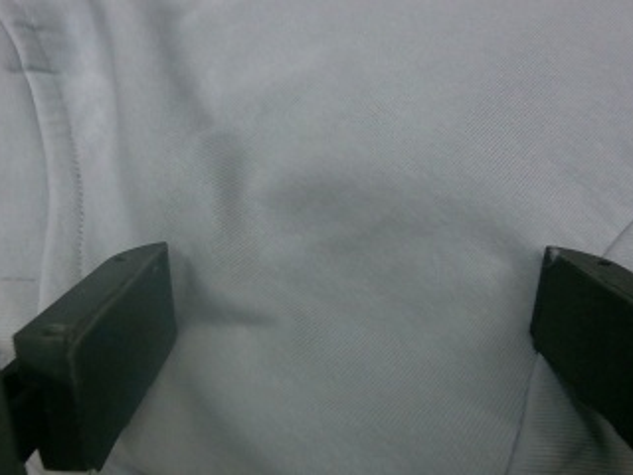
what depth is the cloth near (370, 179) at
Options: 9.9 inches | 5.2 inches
5.2 inches

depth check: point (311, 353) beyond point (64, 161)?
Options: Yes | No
No

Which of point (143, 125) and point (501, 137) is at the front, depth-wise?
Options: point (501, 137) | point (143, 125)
point (501, 137)

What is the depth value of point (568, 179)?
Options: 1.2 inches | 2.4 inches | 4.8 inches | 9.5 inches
4.8 inches

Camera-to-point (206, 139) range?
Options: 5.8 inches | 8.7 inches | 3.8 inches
5.8 inches

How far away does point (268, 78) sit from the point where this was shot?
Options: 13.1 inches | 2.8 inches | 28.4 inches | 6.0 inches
6.0 inches

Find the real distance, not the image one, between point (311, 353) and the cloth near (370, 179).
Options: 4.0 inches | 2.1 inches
2.1 inches

